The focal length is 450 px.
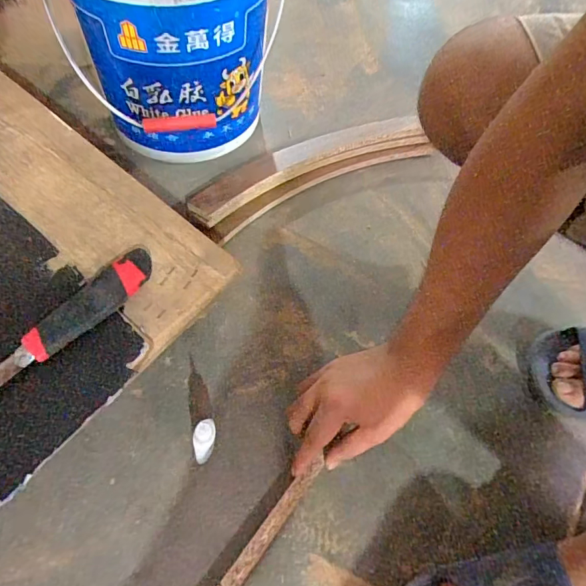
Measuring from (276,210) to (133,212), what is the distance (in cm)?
24.0

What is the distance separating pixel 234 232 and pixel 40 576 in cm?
43.4

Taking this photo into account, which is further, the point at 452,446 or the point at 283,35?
the point at 283,35

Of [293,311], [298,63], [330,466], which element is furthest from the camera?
[298,63]

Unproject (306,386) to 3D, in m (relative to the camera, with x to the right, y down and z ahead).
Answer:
(0.013, 0.097, 0.490)

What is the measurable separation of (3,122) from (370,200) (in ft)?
1.72

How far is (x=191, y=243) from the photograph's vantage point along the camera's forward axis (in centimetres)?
48.3

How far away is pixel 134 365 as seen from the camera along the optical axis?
0.41 m

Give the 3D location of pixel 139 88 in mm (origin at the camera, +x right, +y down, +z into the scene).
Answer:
(-208, -276, 565)

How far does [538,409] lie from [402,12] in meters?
0.87

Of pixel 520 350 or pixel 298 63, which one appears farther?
pixel 298 63

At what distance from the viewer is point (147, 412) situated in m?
0.51

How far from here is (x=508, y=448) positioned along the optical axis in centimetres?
54.5

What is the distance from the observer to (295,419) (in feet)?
1.59

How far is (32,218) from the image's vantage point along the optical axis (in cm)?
47.4

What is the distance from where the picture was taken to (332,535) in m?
0.48

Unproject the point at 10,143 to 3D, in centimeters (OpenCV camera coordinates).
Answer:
(-34.9, -18.5, 51.3)

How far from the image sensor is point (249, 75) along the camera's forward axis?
60.5 centimetres

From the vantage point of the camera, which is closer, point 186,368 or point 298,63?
point 186,368

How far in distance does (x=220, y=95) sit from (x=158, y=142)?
126 millimetres

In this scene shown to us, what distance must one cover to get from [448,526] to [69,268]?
1.541 ft

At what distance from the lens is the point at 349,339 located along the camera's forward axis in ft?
1.90

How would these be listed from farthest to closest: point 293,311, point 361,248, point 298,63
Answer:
point 298,63 > point 361,248 > point 293,311
